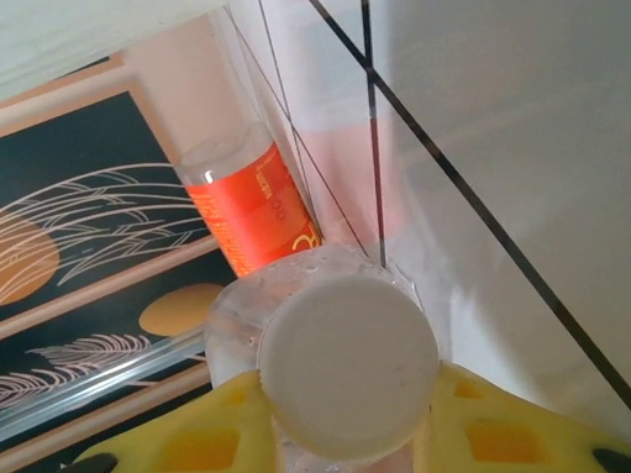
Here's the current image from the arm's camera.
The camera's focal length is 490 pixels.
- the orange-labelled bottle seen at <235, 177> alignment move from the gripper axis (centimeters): left: 5.5 and down: 2.1
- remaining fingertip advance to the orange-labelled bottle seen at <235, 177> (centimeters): 17.0
